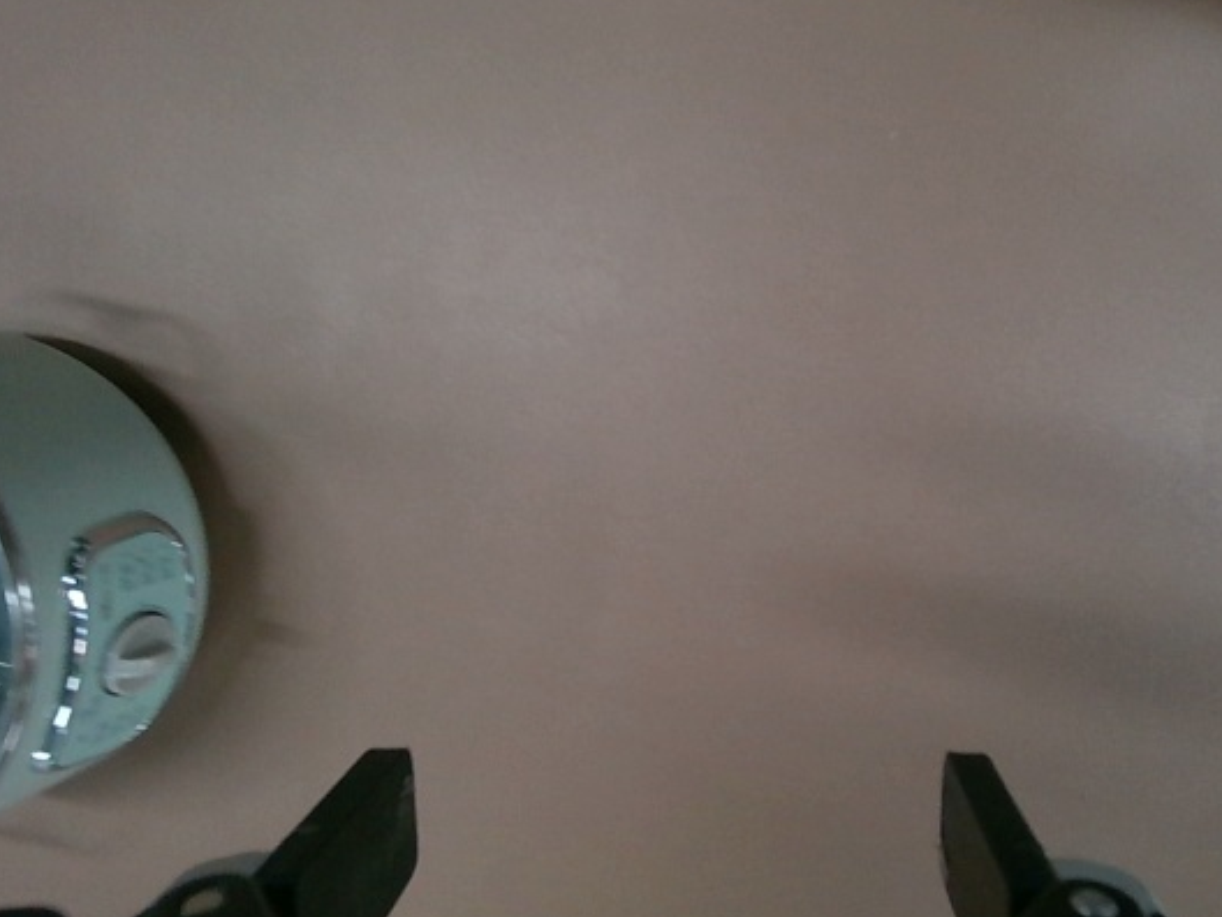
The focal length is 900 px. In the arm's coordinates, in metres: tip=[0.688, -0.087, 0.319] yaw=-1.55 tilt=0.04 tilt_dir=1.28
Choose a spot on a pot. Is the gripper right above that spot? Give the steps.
Pot: pixel (68, 580)
Spot straight below the gripper: (740, 531)
Gap right in the image ≈ -0.290 m
Gap up in the image ≈ -0.002 m
Image right, in the arm's axes = (cos(yaw), sin(yaw)) = (cos(-1.55), sin(-1.55)) = (0.021, -1.000)
Image up, in the arm's axes = (-sin(yaw), cos(yaw)) = (1.000, 0.021)
Move = gap right · image right + gap up · image up = -0.290 · (0.021, -1.000) + (-0.002) · (1.000, 0.021) = (-0.008, 0.290) m
Target = tip + move = (0.688, -0.087) + (-0.008, 0.290) = (0.680, 0.203) m
Length of the move = √((-0.008)² + 0.290²) = 0.290 m
Lined up (within 0.02 m)? 0.290 ≥ 0.02, so no
